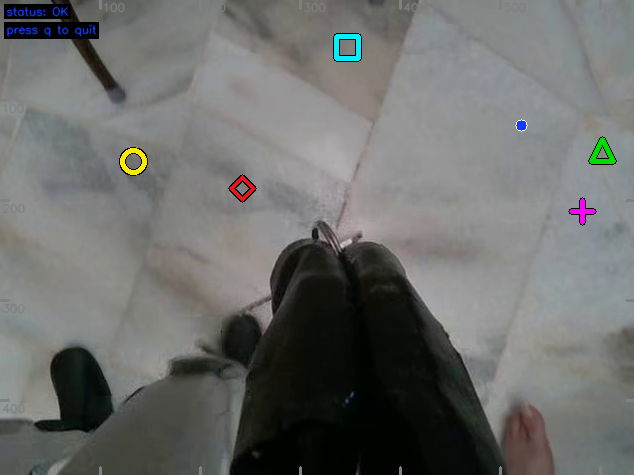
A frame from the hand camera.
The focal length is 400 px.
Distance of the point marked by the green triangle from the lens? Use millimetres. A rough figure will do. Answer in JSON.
{"estimate_mm": 689}

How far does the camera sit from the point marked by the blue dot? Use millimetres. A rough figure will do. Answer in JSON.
{"estimate_mm": 686}

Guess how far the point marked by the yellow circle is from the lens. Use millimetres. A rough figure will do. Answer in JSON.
{"estimate_mm": 655}

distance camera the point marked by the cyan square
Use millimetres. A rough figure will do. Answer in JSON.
{"estimate_mm": 683}

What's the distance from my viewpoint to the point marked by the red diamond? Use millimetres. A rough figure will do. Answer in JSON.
{"estimate_mm": 656}

